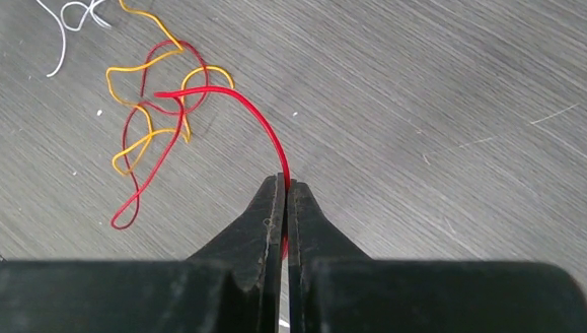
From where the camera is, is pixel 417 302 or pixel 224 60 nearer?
pixel 417 302

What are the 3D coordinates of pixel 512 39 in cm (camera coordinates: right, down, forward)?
(13.6, -7.9, 26.6)

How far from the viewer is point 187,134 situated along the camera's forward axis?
0.347 meters

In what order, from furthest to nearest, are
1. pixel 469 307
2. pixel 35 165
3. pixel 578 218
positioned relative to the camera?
1. pixel 35 165
2. pixel 578 218
3. pixel 469 307

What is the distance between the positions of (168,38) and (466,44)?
219mm

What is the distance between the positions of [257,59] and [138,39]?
104 millimetres

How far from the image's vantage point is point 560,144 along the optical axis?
269 millimetres

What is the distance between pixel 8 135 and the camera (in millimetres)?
404

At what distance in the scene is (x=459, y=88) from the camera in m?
0.280

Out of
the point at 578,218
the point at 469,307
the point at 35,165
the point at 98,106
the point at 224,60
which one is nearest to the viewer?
the point at 469,307

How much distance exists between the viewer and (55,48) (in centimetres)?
37.1

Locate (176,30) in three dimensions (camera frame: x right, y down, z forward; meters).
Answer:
(-0.091, -0.105, 0.334)

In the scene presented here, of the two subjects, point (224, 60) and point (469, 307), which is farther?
point (224, 60)

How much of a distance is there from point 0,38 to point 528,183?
448mm

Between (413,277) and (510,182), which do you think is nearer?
(413,277)

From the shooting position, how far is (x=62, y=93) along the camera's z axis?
37.8cm

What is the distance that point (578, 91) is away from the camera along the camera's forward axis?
0.853 ft

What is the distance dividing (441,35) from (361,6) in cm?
5.6

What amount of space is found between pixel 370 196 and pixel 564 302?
0.279m

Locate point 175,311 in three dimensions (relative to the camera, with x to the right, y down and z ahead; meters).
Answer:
(-0.009, 0.011, 0.033)

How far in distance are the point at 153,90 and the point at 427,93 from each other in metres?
0.211

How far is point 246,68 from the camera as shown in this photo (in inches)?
12.67

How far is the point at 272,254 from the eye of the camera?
8.7cm
